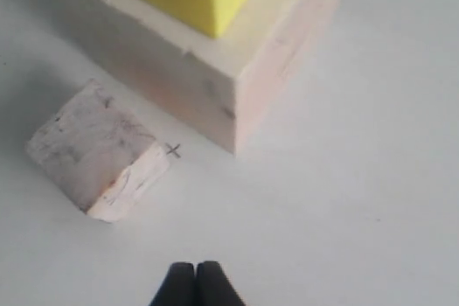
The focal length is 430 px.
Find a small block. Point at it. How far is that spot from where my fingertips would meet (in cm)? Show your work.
Where the fingertips would meet: at (195, 295), depth ≈ 12.0 cm
Small block: at (95, 151), depth ≈ 16.6 cm
Forward = object depth - fingertip depth = 16.6 - 12.0 = 4.6 cm
Right of the fingertips ≈ -3.8 cm
Down from the fingertips ≈ -4.2 cm
Total distance = sqrt(forward^2 + right^2 + down^2) = sqrt(4.6^2 + (-3.8)^2 + (-4.2)^2) = 7.3 cm
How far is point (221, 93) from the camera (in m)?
0.14
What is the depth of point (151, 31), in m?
0.13
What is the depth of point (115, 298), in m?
0.20
